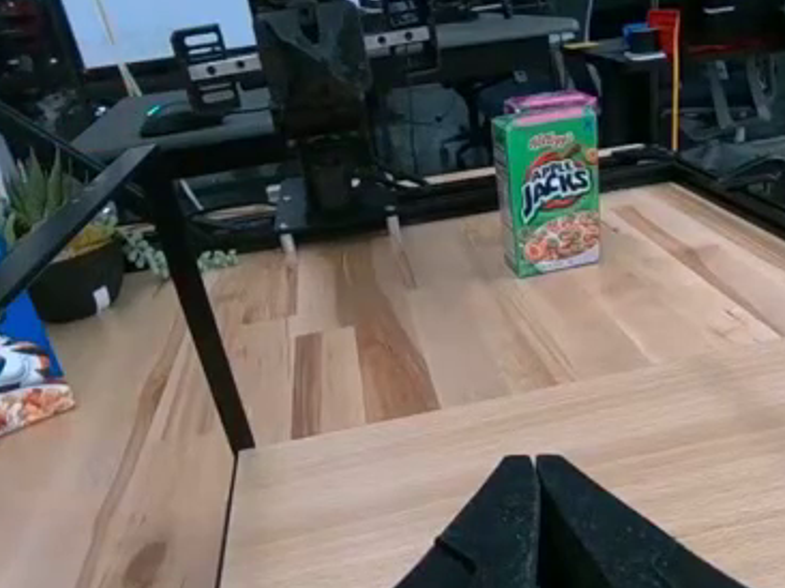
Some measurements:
1. By how much should the gripper move forward to bring its tips level with the blue cereal box seen at (1, 387)? I need it in millimetres. Tell me briefly.
303 mm ahead.
2. How far should the hand move laterally to line up with the blue cereal box seen at (1, 387)? I need it in millimetres. Tell me briefly.
Approximately 308 mm to the left.
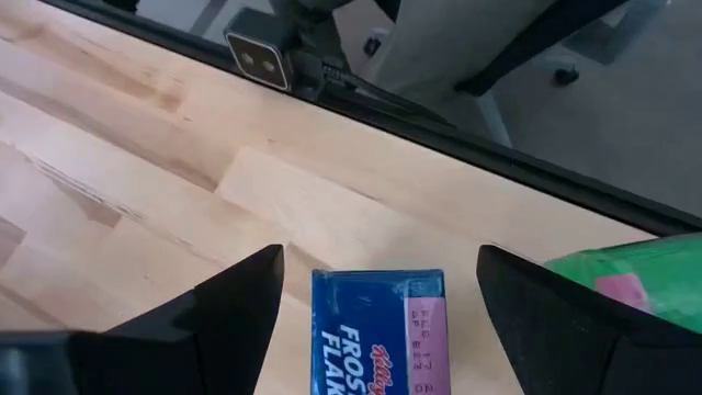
3. How far should the hand move laterally to line up with the blue cereal box seen at (378, 308)? I need it in millimetres. Tell me briefly.
Approximately 2 mm to the left.
